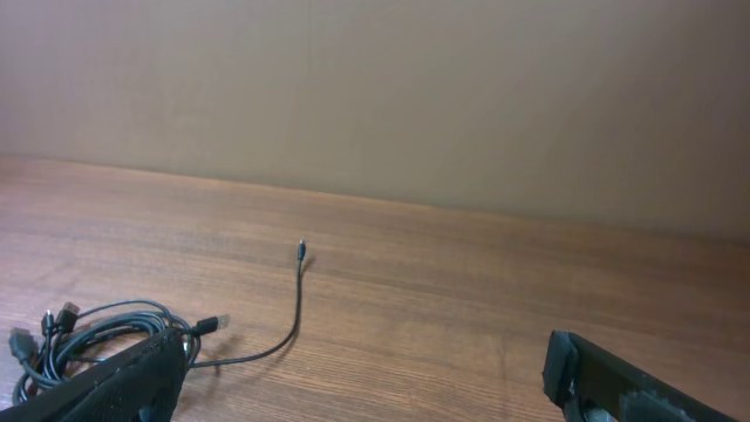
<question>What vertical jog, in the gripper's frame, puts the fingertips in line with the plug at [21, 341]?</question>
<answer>The gripper should go 6.0 inches down.</answer>
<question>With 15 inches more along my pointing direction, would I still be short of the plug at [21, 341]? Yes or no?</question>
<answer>no</answer>
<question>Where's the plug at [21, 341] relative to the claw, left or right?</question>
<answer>I'm going with left.</answer>
